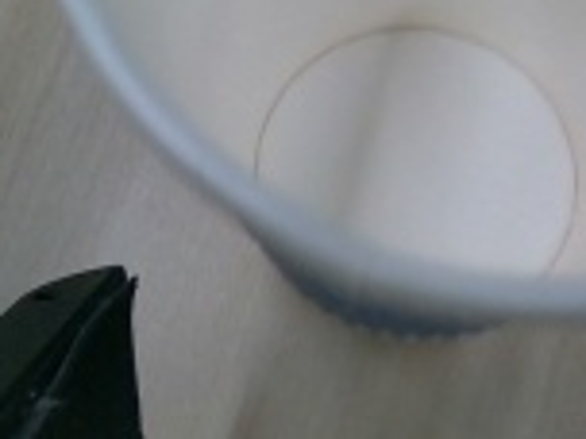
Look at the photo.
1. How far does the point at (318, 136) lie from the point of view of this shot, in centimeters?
About 15.7 cm from the camera.
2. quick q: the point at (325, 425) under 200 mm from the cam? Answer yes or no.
Yes
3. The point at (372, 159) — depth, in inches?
It's 6.1 in away.
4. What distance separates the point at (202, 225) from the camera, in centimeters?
Roughly 15.3 cm from the viewpoint.
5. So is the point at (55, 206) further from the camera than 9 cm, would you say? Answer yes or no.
Yes
